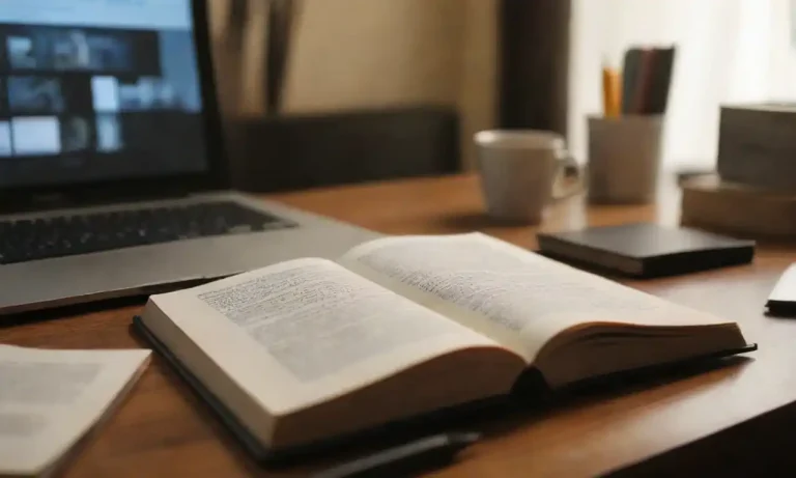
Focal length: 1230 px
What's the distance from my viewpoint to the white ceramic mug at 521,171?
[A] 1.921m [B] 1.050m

B

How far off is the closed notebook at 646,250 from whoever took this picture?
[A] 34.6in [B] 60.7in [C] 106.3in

A

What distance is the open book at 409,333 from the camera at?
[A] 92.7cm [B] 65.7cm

B

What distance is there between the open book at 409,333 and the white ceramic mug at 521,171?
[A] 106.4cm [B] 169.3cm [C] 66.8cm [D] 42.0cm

D

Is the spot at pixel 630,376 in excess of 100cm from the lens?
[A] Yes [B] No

B

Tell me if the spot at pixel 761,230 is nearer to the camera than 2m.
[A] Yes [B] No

A

